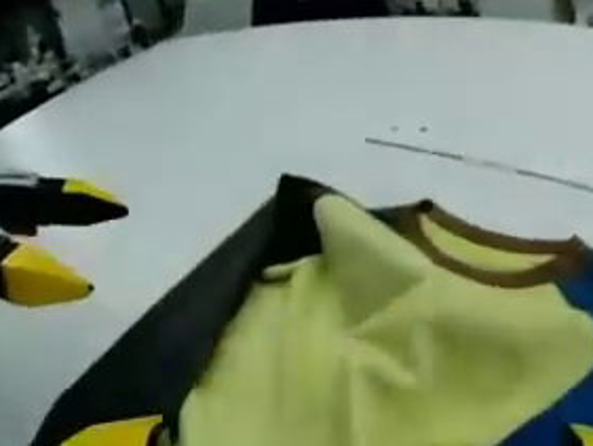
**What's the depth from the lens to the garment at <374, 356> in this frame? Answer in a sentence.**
The distance from the camera to the garment at <374, 356> is 7.4 inches.

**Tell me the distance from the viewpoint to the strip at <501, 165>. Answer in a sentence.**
Measured from the camera, the strip at <501, 165> is 14.6 inches away.

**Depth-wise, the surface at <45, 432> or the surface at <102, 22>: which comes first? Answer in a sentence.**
Between the surface at <45, 432> and the surface at <102, 22>, the one more in the foreground is the surface at <45, 432>.

